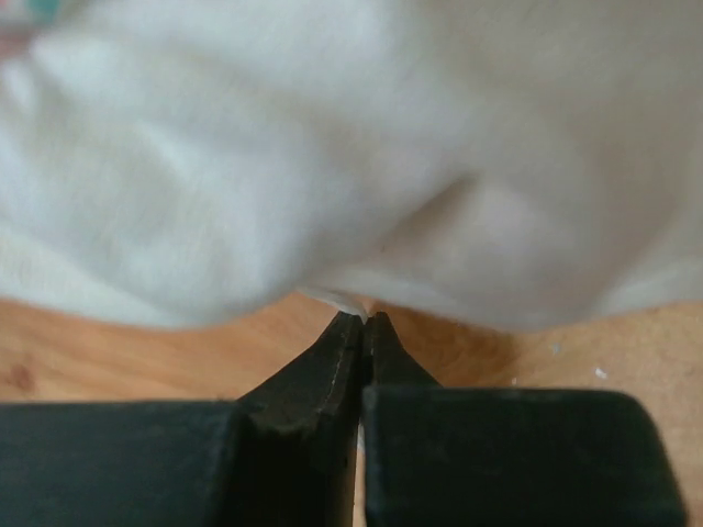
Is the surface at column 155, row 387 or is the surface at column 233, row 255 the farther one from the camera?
the surface at column 155, row 387
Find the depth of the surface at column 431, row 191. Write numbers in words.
ninety-nine millimetres
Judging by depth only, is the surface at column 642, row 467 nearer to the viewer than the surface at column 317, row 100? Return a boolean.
true
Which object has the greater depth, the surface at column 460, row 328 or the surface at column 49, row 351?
the surface at column 49, row 351
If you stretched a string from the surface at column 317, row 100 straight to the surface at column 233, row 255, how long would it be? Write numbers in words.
thirty-six millimetres
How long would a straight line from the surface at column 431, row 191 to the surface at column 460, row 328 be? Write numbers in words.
sixty-five millimetres
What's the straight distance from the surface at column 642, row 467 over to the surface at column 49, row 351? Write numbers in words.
two hundred forty-two millimetres
